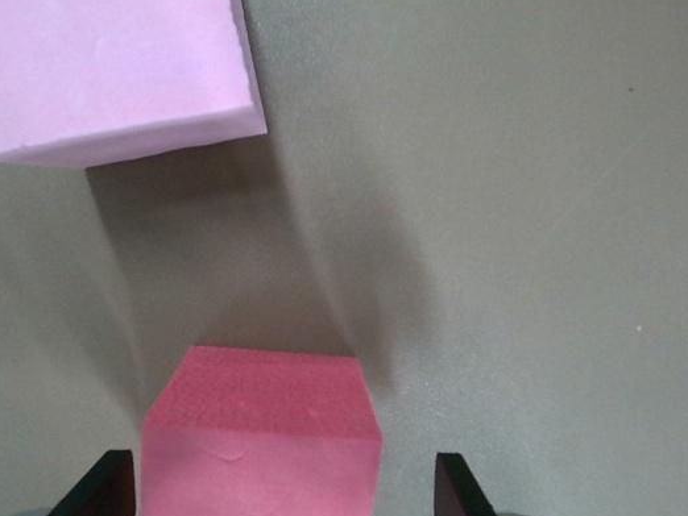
Operator: Seen in the photo, is the red block at (x=261, y=481) positioned left or right of the pink block at (x=88, y=51)?
A. right B. left
Robot: A
Operator: In the camera frame, which vertical direction should the end effector take to move toward the red block at (x=261, y=481): up or down?
A. up B. down
Robot: A
